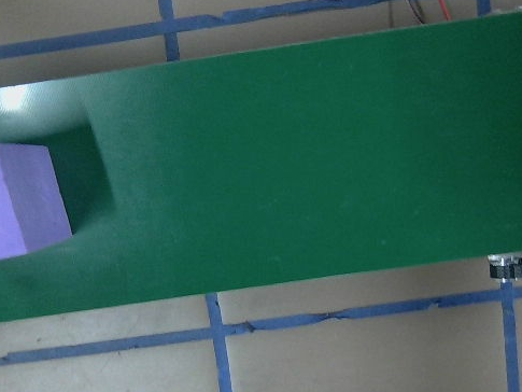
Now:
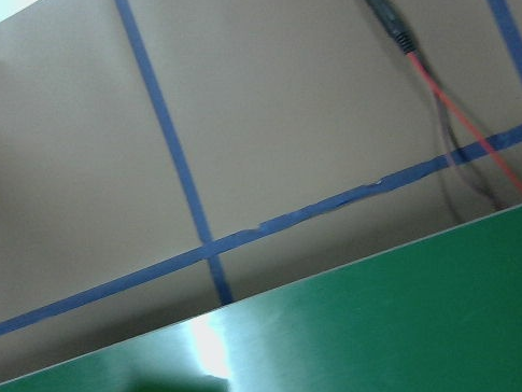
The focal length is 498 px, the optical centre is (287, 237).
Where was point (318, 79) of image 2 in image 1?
out of view
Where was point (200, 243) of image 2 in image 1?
[160, 19]
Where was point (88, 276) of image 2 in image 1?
[31, 27]
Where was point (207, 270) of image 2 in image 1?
[162, 45]
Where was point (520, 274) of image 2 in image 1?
[447, 74]
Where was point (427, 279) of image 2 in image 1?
[378, 65]
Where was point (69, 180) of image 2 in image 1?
out of view
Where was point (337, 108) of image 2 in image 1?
out of view
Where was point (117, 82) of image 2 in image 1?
out of view
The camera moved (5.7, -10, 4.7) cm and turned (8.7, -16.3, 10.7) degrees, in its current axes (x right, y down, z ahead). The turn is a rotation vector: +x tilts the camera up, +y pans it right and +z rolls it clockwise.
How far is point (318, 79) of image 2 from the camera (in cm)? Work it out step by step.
Match in image 1: out of view, so can't triangulate
Depth by eye ≈ 33.6 cm
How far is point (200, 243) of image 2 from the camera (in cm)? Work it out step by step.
Match in image 1: (160, 19)
Lens distortion: small
Corrected for the turn = (160, 19) rotated by (-8.7, 16.3, -10.7) degrees = (278, 123)
Parallax in y = 123 - 243 = -120 px
Pixels from centre = 123 - 237 = -114 px
Depth = (focal length * move down - pixels from centre * move ahead) / parallax = (498 * (-10) - (-114) * 4.7) / (-120) = (-4980 - (-535.8)) / (-120) = -4444.2 / (-120) = 37.0 cm
